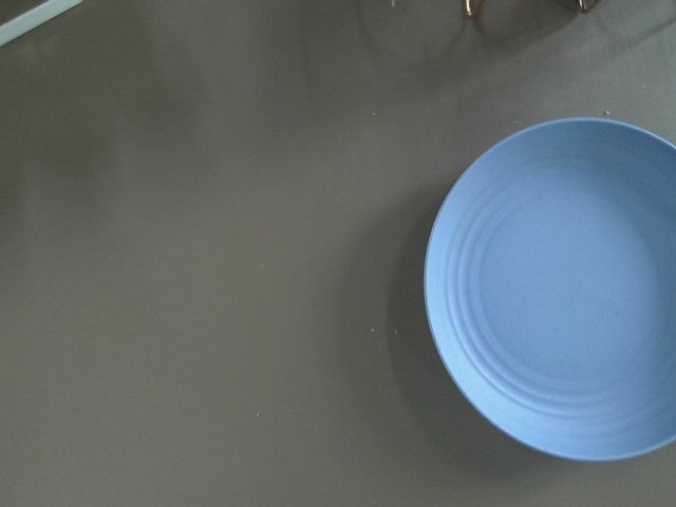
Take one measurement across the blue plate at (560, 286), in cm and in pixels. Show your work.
Physical size ≈ 21.2 cm
Edge pixels: (549, 121), (549, 453)
Size in pixels = 453 - 121 = 332 px
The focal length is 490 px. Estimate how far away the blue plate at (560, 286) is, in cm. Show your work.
Distance from the camera = focal length × physical size / size in pixels = 490 × 21.2 / 332 = 31.3 cm
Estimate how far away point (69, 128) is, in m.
0.328
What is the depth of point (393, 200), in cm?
33.5
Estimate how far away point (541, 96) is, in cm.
34.6
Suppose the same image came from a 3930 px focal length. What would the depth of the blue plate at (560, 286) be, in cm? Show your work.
Distance from the camera = focal length × physical size / size in pixels = 3930 × 21.2 / 332 = 251.0 cm
